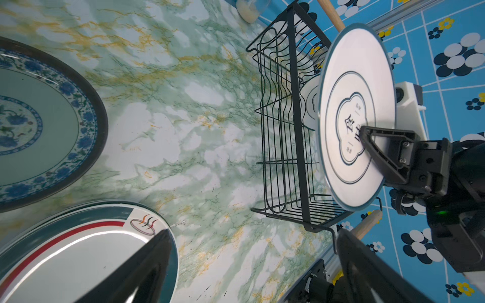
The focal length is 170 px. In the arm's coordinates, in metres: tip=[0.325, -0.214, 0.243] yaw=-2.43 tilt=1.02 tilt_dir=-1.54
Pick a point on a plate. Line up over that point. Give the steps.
Plate: at (53, 112)
Going straight down, the gripper lands at: (146, 210)
Gap right in the image ≈ -0.102 m
Gap up in the image ≈ 0.100 m
Image right, in the arm's axes = (cos(yaw), sin(yaw)) = (cos(-2.43), sin(-2.43)) = (-0.757, -0.653)
Image up, in the arm's axes = (-sin(yaw), cos(yaw)) = (0.653, -0.757)
Move = gap right × image right + gap up × image up = -0.102 × (-0.757, -0.653) + 0.100 × (0.653, -0.757) = (0.143, -0.009) m
Goal = tip + move = (0.325, -0.214) + (0.143, -0.009) = (0.468, -0.223) m
Length of the move = √(0.143² + (-0.009)²) = 0.143 m
Lined up before the move (within 0.02 m)? 0.143 ≥ 0.02, so no
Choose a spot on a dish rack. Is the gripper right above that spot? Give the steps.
Dish rack: at (290, 47)
Going straight down, the gripper lands at: (146, 210)
Gap right in the image ≈ 0.178 m
Gap up in the image ≈ 0.276 m
Image right, in the arm's axes = (cos(yaw), sin(yaw)) = (cos(-2.43), sin(-2.43)) = (-0.757, -0.653)
Image up, in the arm's axes = (-sin(yaw), cos(yaw)) = (0.653, -0.757)
Move = gap right × image right + gap up × image up = 0.178 × (-0.757, -0.653) + 0.276 × (0.653, -0.757) = (0.045, -0.325) m
Goal = tip + move = (0.325, -0.214) + (0.045, -0.325) = (0.370, -0.539) m
Length of the move = √(0.045² + (-0.325)²) = 0.328 m
Lined up (within 0.02 m)? 0.328 ≥ 0.02, so no
